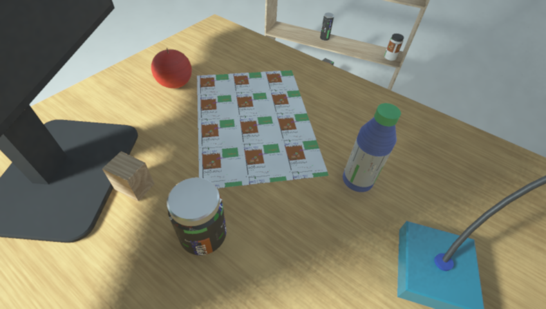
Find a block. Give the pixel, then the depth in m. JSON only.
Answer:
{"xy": [129, 176], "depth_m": 0.419}

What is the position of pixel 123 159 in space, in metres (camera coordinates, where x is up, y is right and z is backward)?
(-0.008, -0.214, -0.436)

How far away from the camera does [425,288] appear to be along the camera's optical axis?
364 mm

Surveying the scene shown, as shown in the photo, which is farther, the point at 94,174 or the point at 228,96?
the point at 228,96

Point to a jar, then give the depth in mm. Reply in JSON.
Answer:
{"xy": [197, 215], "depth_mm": 339}

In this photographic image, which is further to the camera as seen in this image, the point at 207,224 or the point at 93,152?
the point at 93,152

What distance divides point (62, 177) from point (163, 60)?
0.869ft

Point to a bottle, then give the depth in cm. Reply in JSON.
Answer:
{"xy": [372, 149], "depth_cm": 41.1}

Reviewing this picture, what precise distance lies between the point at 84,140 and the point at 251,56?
0.395m

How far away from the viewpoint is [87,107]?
0.581 metres

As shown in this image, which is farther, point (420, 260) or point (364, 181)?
point (364, 181)

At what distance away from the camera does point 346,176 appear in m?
0.486

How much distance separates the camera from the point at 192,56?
707 mm

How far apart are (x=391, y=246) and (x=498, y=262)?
5.77 inches

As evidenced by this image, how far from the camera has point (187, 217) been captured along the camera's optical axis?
33.7cm

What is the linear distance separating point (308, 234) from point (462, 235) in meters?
0.192

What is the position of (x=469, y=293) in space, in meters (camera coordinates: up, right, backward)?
(-0.165, 0.233, -0.363)

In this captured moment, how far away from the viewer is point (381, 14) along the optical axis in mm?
2567

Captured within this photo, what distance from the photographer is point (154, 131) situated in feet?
1.806

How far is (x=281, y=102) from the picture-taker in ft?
2.025
